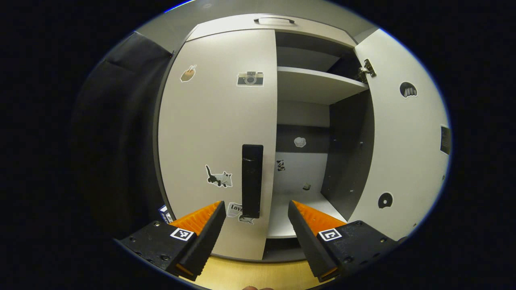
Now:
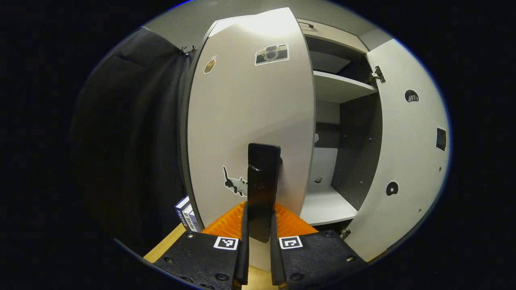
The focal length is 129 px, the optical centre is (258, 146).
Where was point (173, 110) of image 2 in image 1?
hidden
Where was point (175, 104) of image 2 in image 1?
hidden
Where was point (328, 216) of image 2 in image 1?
hidden
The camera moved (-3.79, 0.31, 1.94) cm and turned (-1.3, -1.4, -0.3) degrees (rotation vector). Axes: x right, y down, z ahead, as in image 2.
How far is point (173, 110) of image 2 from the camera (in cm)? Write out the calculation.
Same point in image 1: hidden, so can't triangulate
Estimated depth: about 50.8 cm
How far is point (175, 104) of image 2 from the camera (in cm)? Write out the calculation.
Same point in image 1: hidden, so can't triangulate
Estimated depth: about 51.4 cm
